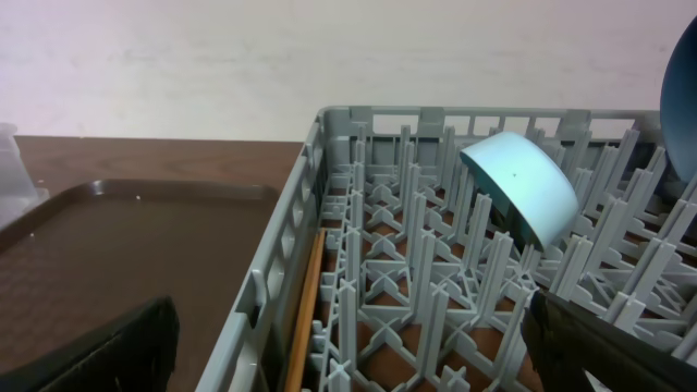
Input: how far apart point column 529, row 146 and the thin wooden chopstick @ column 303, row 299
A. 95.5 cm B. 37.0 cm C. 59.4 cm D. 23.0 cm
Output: D
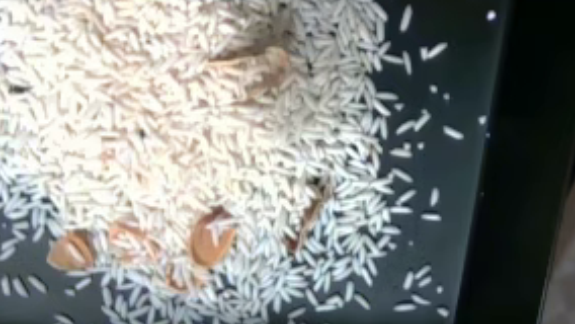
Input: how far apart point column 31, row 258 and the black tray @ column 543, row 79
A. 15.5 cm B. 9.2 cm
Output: A
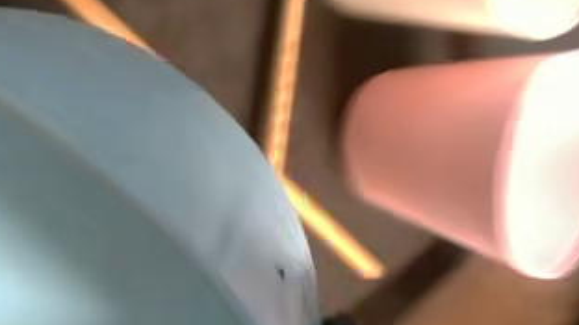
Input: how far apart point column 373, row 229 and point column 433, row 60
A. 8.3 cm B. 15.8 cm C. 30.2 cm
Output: A
